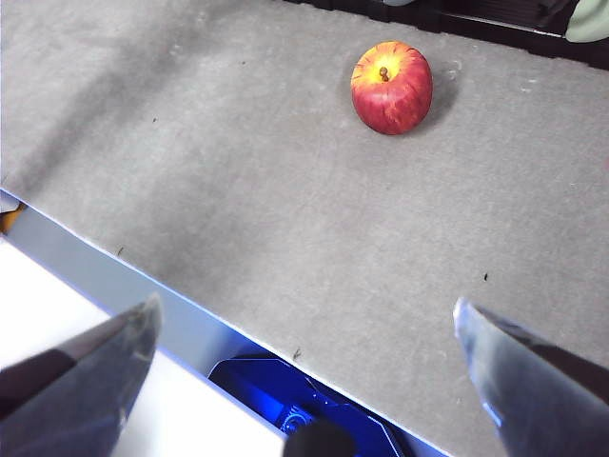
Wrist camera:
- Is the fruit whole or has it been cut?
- Whole and uncut
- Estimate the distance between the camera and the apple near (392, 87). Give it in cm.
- about 34.8 centimetres
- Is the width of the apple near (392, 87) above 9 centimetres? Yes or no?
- no
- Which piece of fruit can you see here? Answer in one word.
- Apple
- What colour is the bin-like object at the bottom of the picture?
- Deep blue
